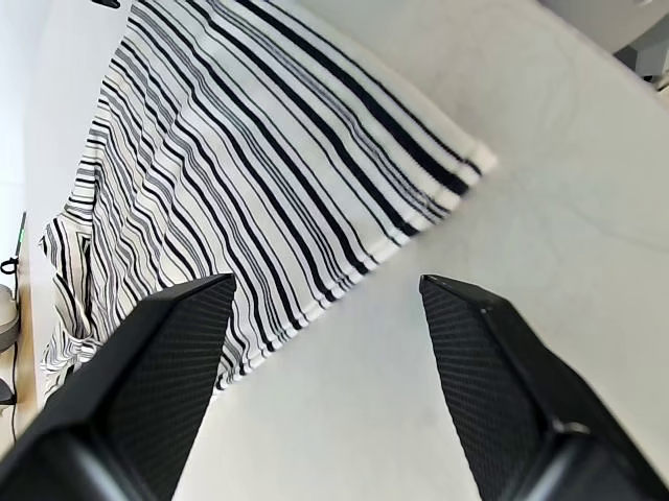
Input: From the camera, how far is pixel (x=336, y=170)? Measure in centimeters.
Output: 13.2 cm
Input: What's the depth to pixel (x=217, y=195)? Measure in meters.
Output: 0.185 m
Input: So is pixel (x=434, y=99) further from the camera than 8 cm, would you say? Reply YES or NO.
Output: YES
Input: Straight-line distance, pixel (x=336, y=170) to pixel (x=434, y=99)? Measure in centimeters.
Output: 4.4 cm
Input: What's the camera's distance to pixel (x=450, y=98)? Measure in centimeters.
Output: 10.9 cm
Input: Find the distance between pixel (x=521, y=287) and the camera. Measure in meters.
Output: 0.098 m
